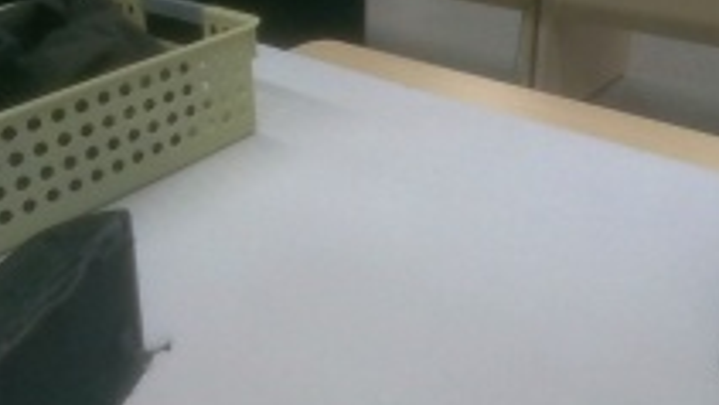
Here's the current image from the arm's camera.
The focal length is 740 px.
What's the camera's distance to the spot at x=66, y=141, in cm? 43.0cm
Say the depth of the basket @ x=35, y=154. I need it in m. 0.417m
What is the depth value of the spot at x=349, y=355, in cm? 34.1cm
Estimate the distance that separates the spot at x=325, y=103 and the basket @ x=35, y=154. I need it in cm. 23.9cm
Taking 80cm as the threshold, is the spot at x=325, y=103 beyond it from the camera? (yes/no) No
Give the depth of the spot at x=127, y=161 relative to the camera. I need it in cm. 46.7cm
